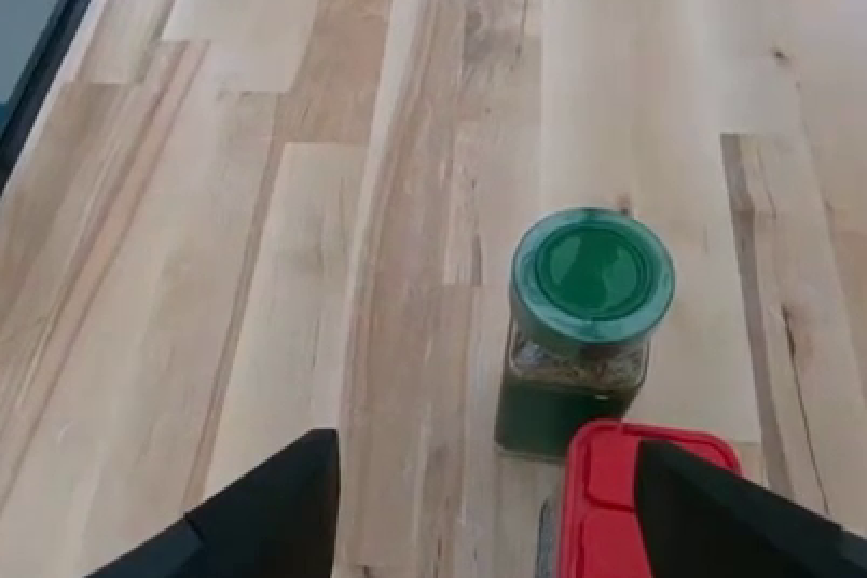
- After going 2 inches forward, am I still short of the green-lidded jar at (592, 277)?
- yes
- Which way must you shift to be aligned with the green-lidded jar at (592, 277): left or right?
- right
